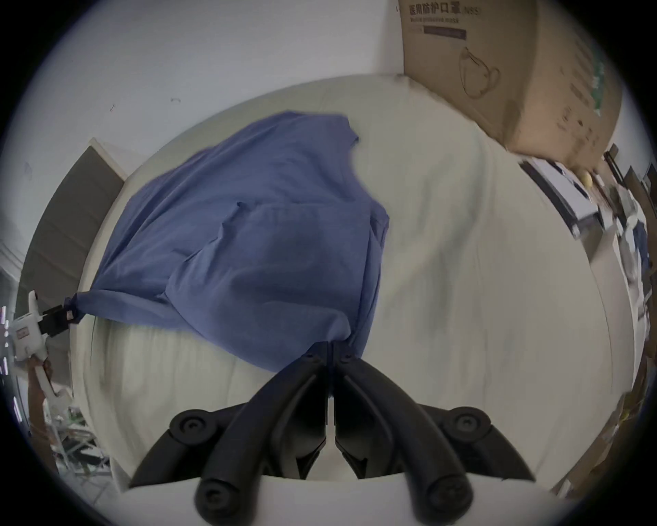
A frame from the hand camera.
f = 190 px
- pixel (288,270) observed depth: 17 cm.
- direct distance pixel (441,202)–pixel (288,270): 18 cm.
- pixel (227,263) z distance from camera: 19 cm.
